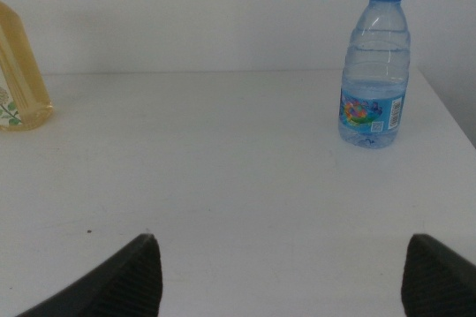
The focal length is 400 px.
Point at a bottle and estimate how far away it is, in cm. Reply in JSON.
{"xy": [378, 56], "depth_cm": 38.3}
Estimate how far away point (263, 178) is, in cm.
40.0
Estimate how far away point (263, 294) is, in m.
0.290
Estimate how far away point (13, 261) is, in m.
0.319
